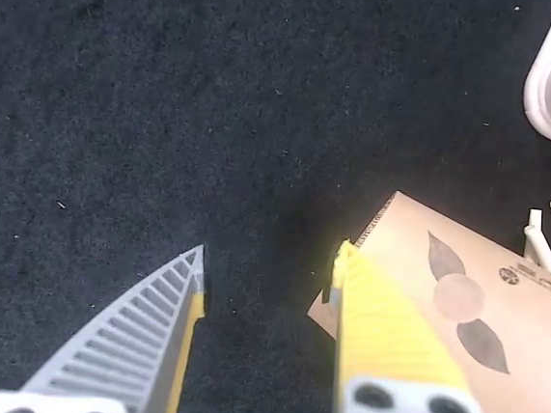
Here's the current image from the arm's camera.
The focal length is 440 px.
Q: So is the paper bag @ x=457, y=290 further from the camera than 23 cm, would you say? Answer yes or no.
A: No
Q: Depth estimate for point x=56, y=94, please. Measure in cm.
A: 15.7 cm.
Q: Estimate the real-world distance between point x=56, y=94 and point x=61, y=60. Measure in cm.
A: Approximately 1.2 cm.
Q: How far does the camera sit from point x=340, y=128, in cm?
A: Point x=340, y=128 sits about 17.1 cm away.
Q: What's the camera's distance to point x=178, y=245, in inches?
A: The camera is 6.7 in from point x=178, y=245.
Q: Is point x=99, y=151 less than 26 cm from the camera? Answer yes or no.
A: Yes
